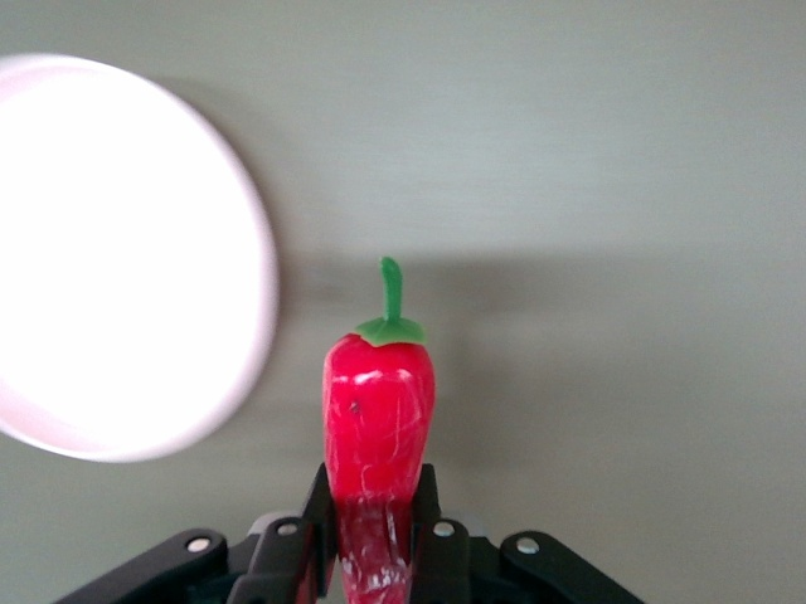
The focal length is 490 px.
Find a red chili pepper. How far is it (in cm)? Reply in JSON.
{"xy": [379, 371], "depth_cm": 11.8}
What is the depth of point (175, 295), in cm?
25.4
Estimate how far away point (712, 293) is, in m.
0.228
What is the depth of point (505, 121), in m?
0.227
